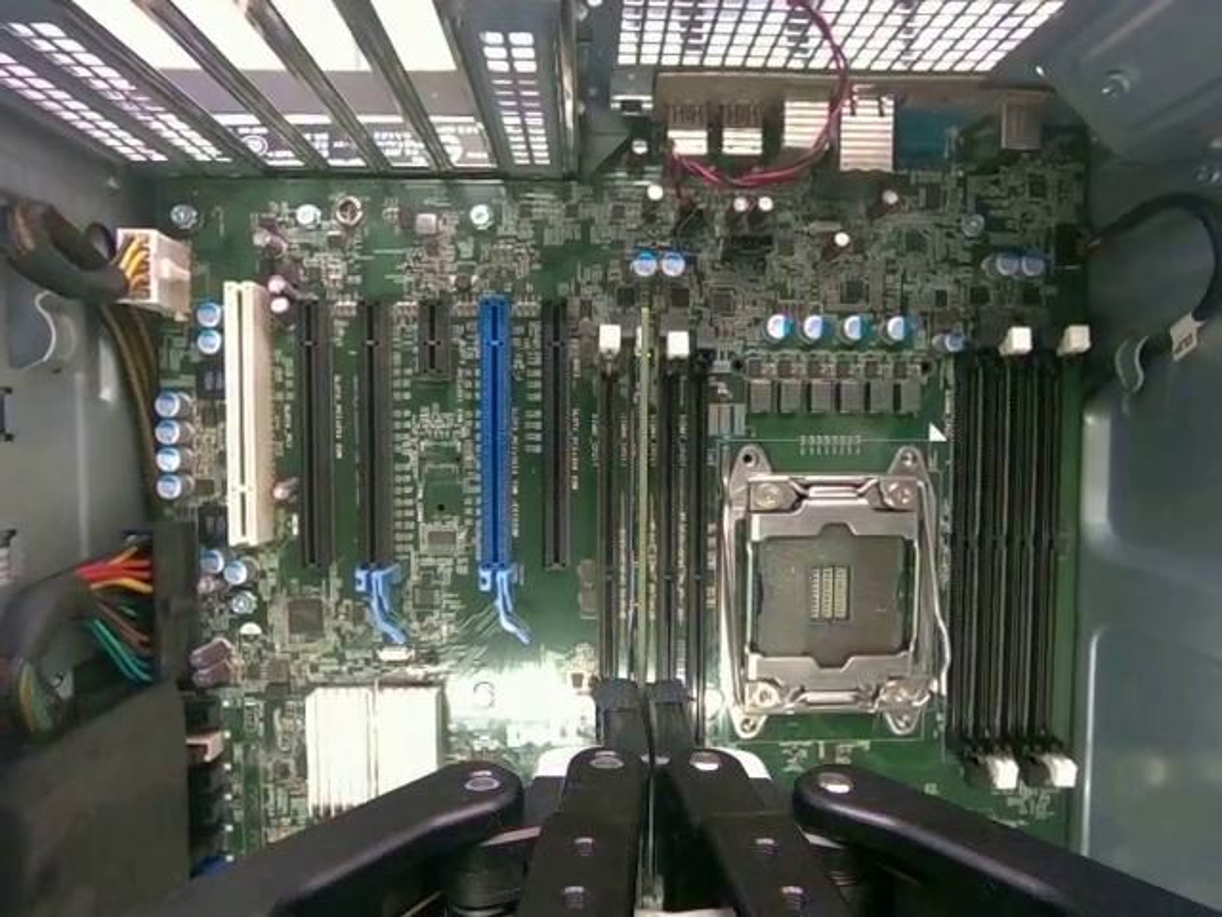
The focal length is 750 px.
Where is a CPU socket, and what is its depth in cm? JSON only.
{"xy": [829, 606], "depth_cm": 26.4}
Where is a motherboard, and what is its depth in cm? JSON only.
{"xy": [510, 447], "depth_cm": 26.0}
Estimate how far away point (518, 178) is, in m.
0.258
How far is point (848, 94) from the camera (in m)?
0.229
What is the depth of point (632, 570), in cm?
26.2
